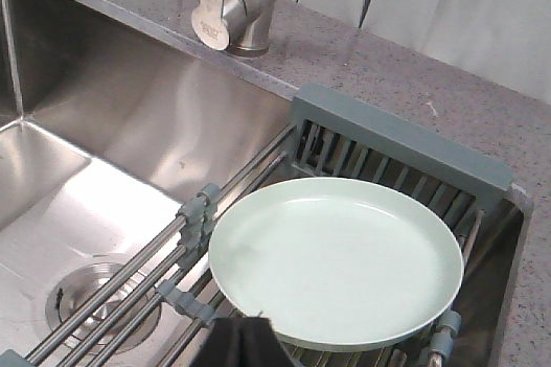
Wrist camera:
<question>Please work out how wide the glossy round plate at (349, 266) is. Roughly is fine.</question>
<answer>7 inches</answer>
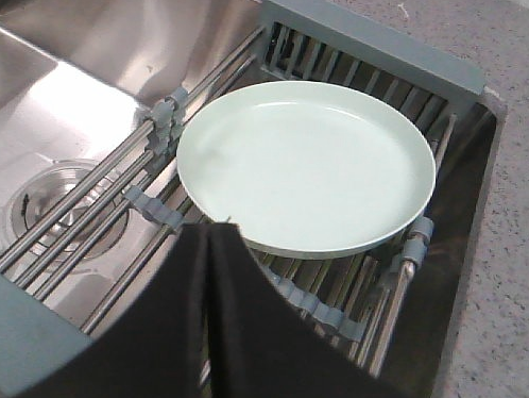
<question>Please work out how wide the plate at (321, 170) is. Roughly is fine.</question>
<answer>7 inches</answer>
